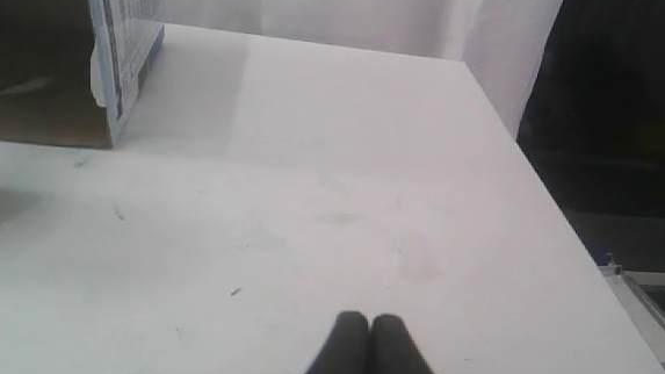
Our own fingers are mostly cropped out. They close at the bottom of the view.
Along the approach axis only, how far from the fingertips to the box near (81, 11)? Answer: 30.1 cm
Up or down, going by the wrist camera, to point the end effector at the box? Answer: up
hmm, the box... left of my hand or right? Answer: left
